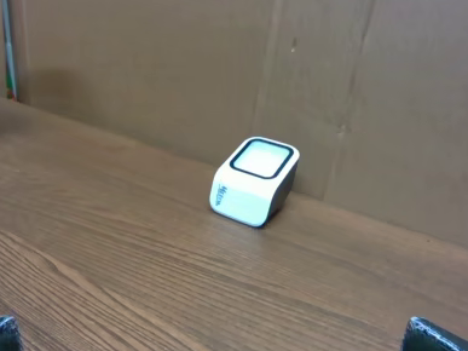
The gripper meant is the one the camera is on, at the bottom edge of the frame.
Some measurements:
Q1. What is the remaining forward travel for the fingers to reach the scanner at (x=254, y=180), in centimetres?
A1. 41.5

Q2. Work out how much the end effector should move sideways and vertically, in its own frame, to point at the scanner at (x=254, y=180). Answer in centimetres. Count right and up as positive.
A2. 5.7, -13.1

